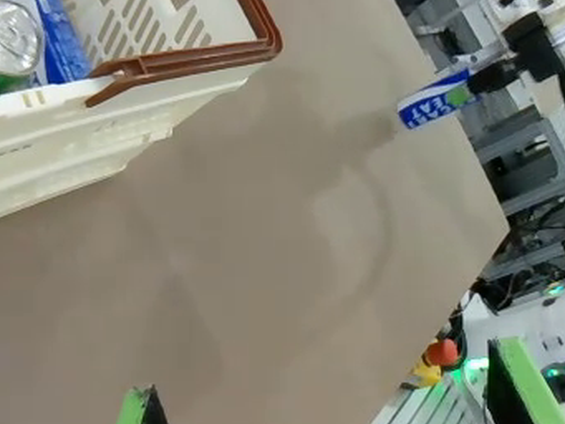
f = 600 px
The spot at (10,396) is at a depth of 15 inches.
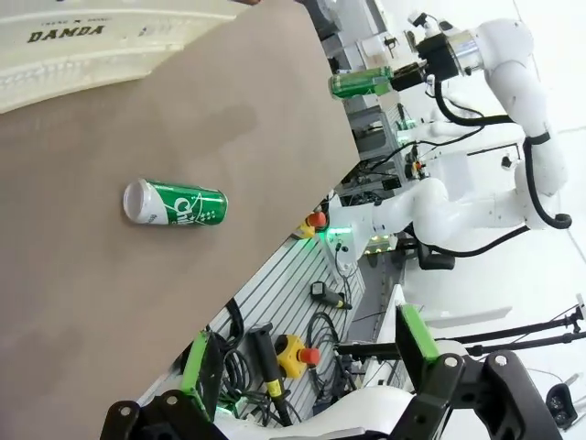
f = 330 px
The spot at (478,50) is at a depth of 18 inches.
